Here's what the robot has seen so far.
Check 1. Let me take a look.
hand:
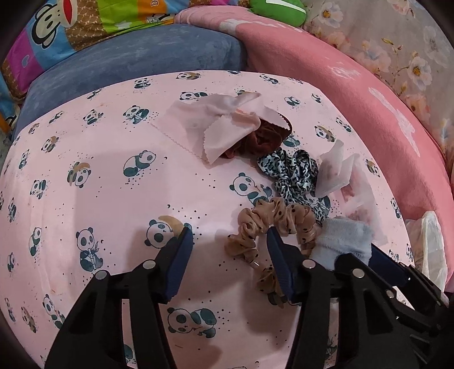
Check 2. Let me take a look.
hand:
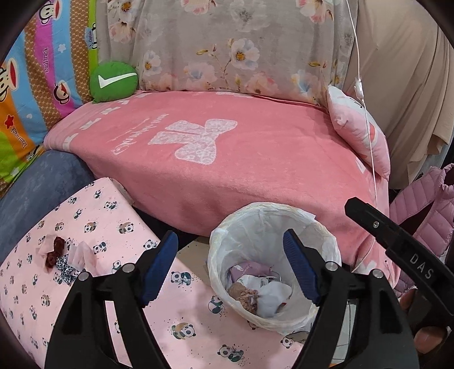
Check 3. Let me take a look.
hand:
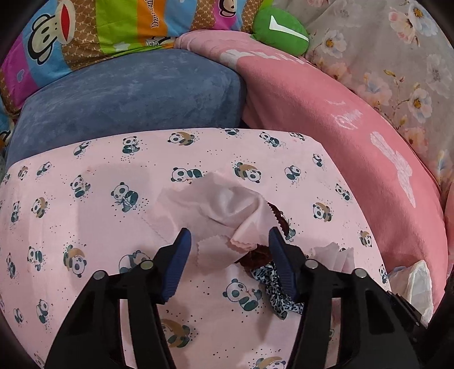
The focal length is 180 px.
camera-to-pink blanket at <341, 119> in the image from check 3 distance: 12.5 inches
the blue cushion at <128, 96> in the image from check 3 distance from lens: 11.2 inches
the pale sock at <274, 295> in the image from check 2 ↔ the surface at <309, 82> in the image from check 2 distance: 35.6 inches
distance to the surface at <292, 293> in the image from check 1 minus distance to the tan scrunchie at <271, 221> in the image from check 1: -2.3 inches
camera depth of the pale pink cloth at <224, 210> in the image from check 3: 5.6 inches
